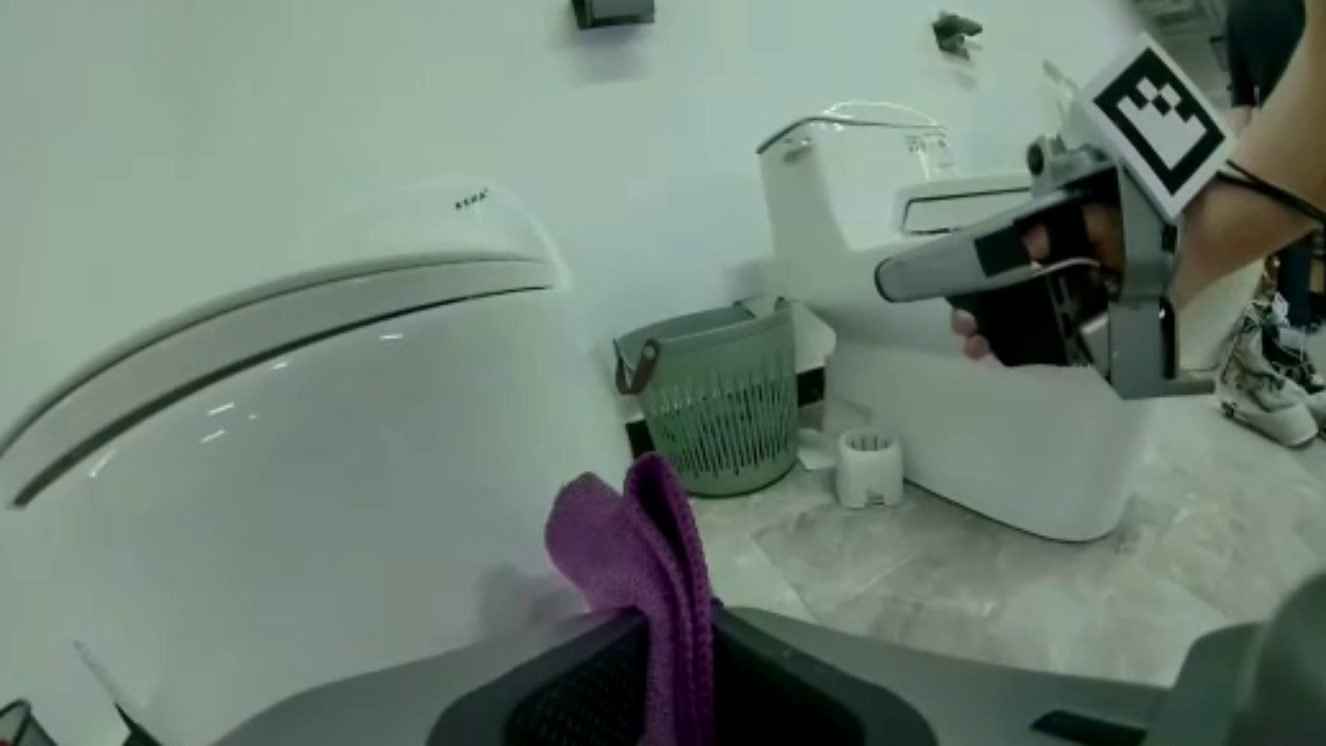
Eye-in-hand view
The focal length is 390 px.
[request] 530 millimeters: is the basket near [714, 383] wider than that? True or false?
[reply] False.
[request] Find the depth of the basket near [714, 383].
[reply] Approx. 61.8 centimeters.
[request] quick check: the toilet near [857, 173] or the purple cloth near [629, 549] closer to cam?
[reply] The purple cloth.
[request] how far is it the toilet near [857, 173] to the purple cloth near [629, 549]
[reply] Approx. 71.4 centimeters.
